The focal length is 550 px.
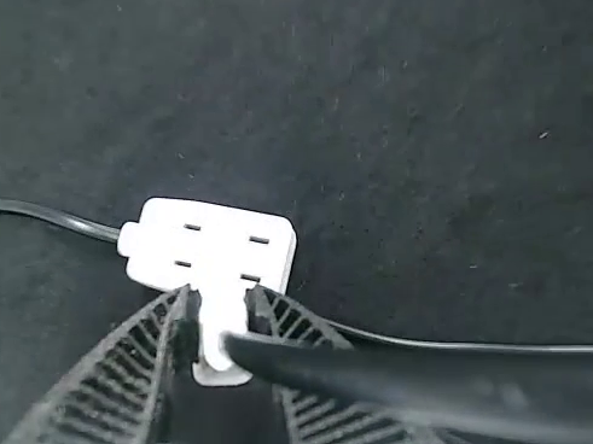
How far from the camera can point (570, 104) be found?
190mm

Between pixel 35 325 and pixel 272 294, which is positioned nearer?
pixel 272 294

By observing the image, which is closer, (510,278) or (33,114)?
(510,278)

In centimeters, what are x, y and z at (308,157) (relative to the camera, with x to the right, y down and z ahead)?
(0.4, -2.3, 19.4)

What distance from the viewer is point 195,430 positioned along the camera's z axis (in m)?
0.171

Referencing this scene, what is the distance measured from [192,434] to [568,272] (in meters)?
0.128

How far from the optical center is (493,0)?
205mm

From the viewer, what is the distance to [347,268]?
182 millimetres

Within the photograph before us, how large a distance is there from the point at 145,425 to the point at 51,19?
0.195 m

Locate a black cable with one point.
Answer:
[453,373]

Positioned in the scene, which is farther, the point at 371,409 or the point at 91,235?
the point at 91,235

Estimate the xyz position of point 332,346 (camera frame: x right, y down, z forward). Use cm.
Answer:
(0.7, 2.4, 10.6)

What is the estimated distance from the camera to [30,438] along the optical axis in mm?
81

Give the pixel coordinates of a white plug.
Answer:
[217, 348]

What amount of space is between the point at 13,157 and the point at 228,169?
0.086 meters

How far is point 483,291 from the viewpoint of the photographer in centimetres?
17.6

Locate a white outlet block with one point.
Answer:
[209, 250]

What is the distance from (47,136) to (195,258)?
0.282 ft

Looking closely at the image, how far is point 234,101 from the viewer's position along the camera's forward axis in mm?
204

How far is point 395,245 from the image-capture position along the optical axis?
182 millimetres
